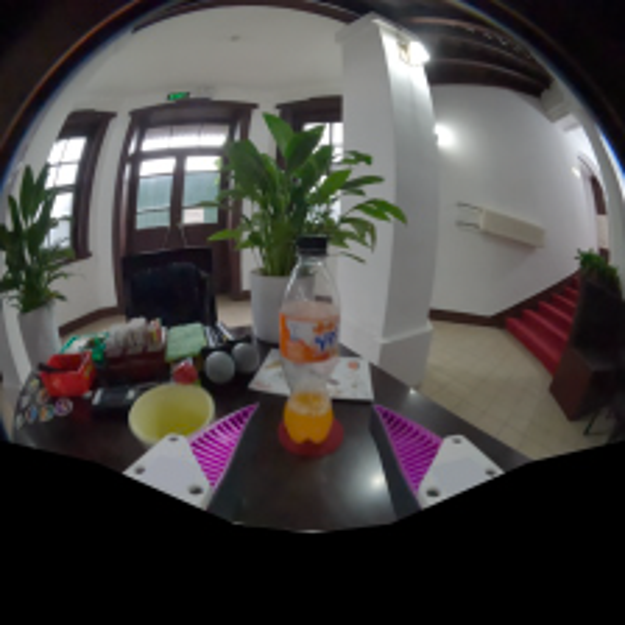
depth reading for the tabletop seen at (308, 498): 0.20 meters.
point (439, 266) range from camera: 2.83 meters.
point (495, 258) vs point (389, 235) closest: Point (389, 235).
closest between point (442, 157) and point (182, 274): Point (182, 274).
real distance point (389, 235) to the tabletop seen at (308, 498): 1.12 meters.
